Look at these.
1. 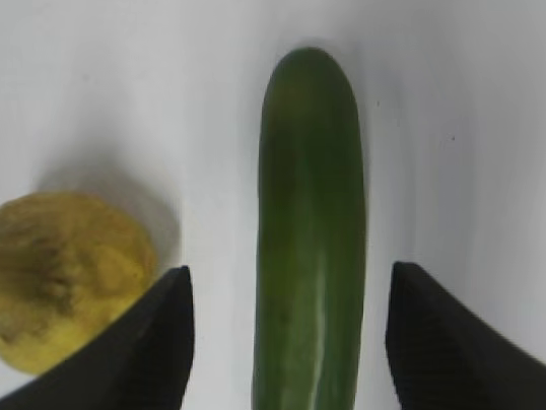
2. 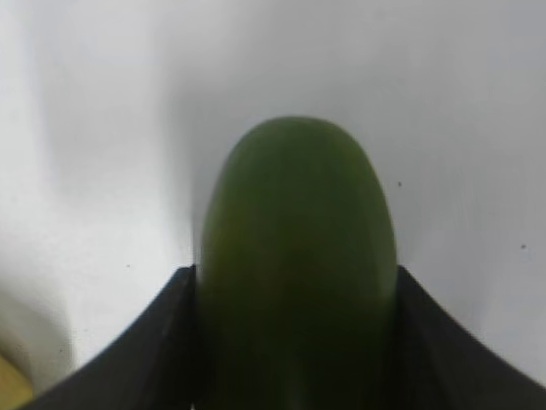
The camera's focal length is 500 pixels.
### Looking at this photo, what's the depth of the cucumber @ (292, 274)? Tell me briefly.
About 8.6 cm.

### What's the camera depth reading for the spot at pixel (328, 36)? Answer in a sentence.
That's 10.5 cm.

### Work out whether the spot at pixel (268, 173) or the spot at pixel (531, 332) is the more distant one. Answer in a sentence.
That would be the spot at pixel (531, 332).

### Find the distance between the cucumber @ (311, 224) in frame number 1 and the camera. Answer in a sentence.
It's roughly 18.0 cm from the lens.

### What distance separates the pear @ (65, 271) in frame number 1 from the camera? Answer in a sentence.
It's about 17.6 cm away.

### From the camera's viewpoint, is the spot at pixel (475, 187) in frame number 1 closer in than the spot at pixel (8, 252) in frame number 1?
No

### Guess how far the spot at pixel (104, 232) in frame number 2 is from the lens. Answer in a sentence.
I'd say 13.1 cm.

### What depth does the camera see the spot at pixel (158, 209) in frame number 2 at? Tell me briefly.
12.6 cm.

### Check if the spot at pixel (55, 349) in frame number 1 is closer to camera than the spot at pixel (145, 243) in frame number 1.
Yes

